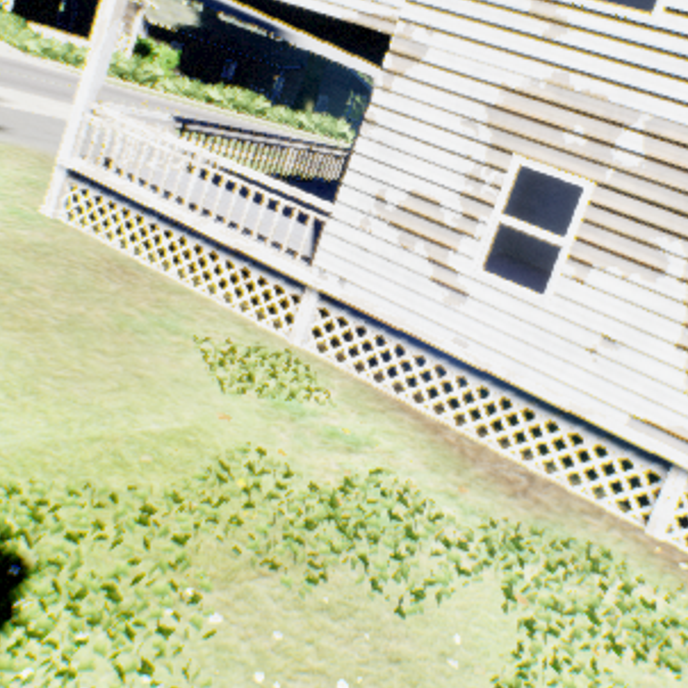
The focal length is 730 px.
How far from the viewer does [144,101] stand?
3250 cm

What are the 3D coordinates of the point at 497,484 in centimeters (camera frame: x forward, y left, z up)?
(853, -174, -148)

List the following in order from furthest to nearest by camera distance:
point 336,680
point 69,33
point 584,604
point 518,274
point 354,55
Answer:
point 69,33 > point 354,55 > point 518,274 > point 584,604 > point 336,680

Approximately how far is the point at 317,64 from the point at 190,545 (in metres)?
49.6

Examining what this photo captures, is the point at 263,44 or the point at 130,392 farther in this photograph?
the point at 263,44

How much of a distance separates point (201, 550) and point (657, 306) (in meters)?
5.44

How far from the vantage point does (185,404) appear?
784 centimetres

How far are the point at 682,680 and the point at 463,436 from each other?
11.9 ft

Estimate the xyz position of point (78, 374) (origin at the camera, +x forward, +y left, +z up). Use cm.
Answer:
(767, 263, -23)

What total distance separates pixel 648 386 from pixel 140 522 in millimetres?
5574

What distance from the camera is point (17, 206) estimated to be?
1200 cm

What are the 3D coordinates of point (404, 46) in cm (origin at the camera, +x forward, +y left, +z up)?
(892, -79, 388)

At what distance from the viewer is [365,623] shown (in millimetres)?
5774

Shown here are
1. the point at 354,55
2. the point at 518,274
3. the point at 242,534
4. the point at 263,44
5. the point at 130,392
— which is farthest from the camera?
the point at 263,44

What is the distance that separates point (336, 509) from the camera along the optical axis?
22.6 feet

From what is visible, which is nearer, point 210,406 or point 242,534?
point 242,534

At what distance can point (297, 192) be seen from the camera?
32.9 ft

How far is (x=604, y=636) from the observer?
258 inches

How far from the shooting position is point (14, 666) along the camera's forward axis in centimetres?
450

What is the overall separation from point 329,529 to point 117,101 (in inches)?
1051

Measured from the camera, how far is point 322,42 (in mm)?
16291

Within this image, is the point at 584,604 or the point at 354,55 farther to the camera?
the point at 354,55

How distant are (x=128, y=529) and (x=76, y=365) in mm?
2560
